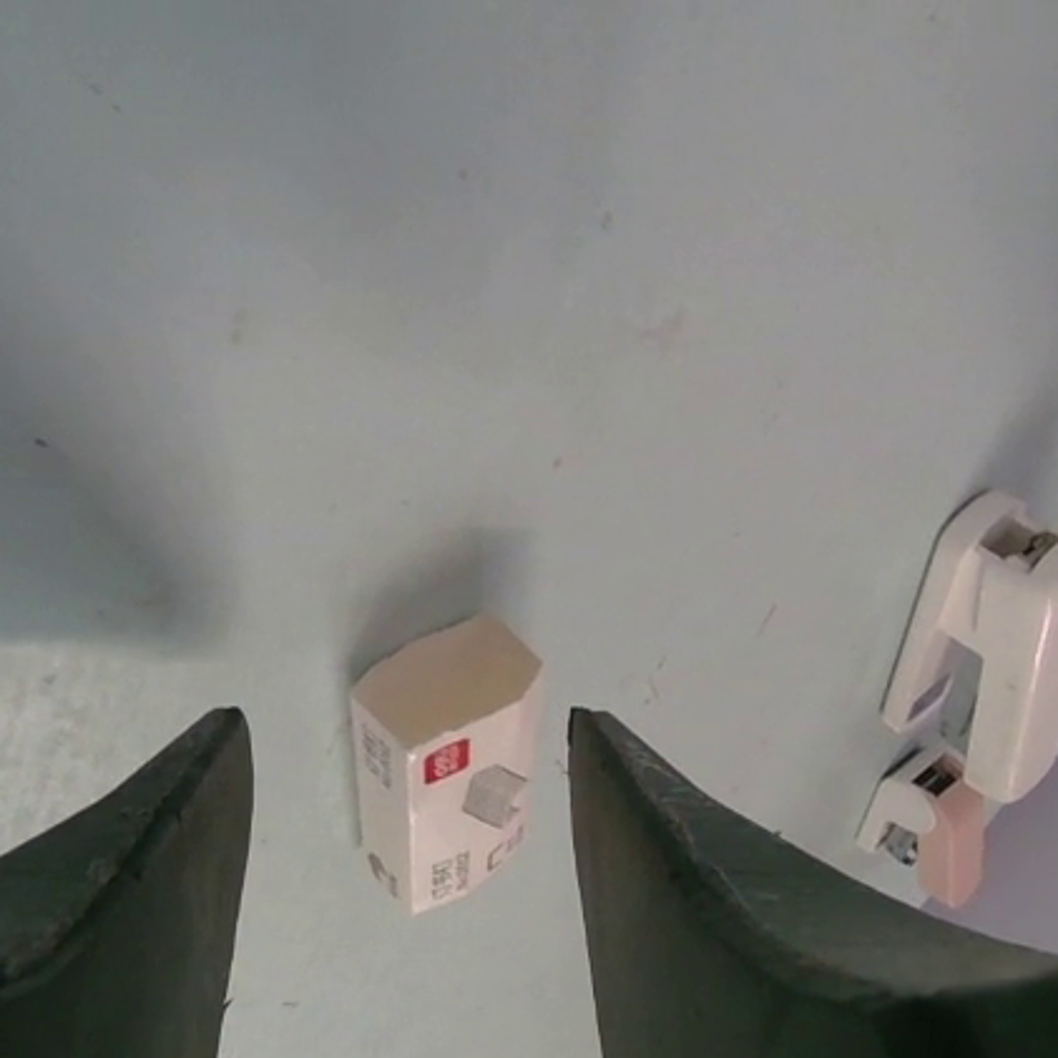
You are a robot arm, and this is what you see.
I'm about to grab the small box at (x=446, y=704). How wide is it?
3.0 centimeters
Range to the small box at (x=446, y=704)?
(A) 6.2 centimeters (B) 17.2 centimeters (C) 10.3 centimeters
B
